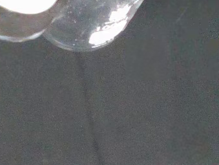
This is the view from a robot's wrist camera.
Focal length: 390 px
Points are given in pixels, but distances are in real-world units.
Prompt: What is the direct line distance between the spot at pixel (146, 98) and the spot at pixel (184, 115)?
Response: ~44 millimetres

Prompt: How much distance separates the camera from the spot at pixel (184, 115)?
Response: ~403 millimetres

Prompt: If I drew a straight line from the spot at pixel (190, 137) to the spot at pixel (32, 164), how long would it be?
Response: ~160 millimetres

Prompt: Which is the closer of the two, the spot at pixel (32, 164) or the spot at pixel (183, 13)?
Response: The spot at pixel (32, 164)

